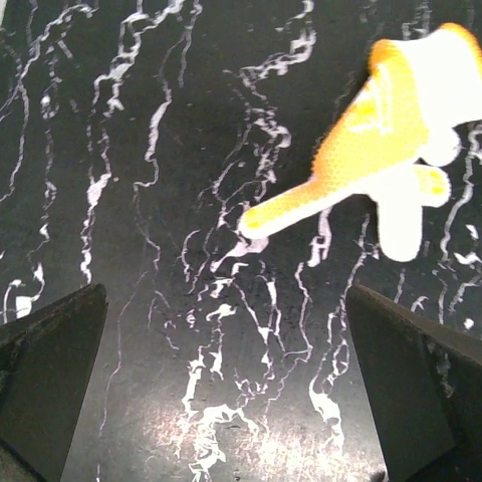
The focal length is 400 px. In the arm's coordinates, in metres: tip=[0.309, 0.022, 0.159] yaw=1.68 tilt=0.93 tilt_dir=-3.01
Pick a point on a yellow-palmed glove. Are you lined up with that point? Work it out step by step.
Yellow-palmed glove: at (396, 141)
Spot straight below the gripper: (233, 281)
Offset right in the image: about 0.110 m
Offset up in the image: about 0.097 m
Image right, in the arm's axes = (cos(yaw), sin(yaw)) = (cos(1.68), sin(1.68)) = (-0.109, 0.994)
Image up, in the arm's axes = (-sin(yaw), cos(yaw)) = (-0.994, -0.109)
Move = offset right * image right + offset up * image up = 0.110 * (-0.109, 0.994) + 0.097 * (-0.994, -0.109) = (-0.108, 0.099) m
Target = tip + move = (0.309, 0.022) + (-0.108, 0.099) = (0.201, 0.121) m
Distance to move = sqrt((-0.108)^2 + 0.099^2) = 0.147 m
Lined up (within 0.02 m)? 0.147 >= 0.02, so no
